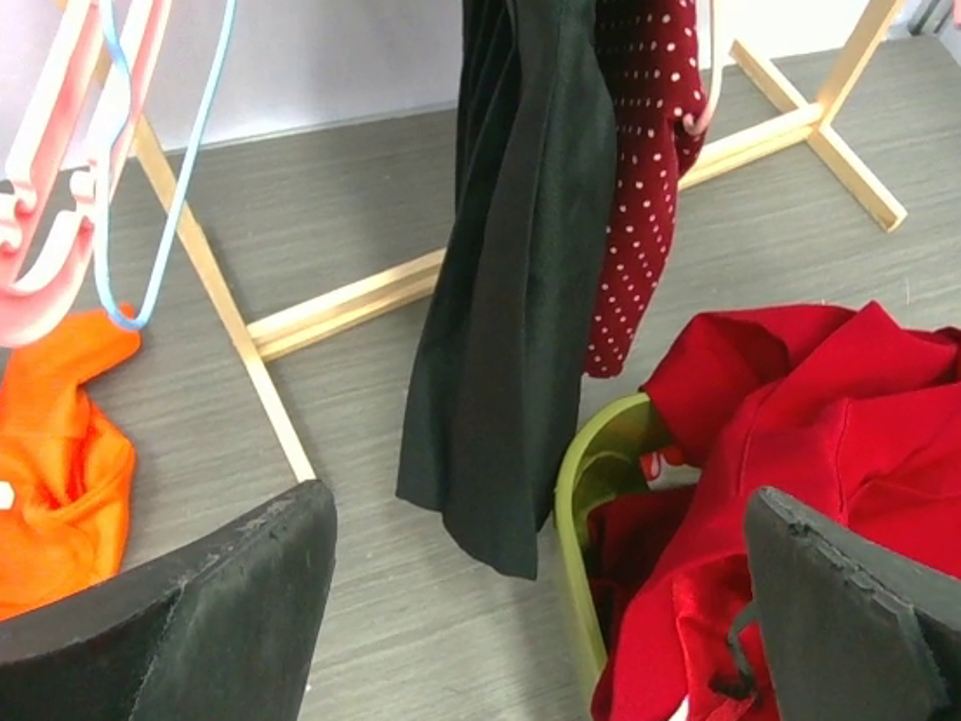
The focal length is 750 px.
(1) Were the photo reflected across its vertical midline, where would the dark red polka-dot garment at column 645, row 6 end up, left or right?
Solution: left
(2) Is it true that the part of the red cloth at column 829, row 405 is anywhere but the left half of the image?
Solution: yes
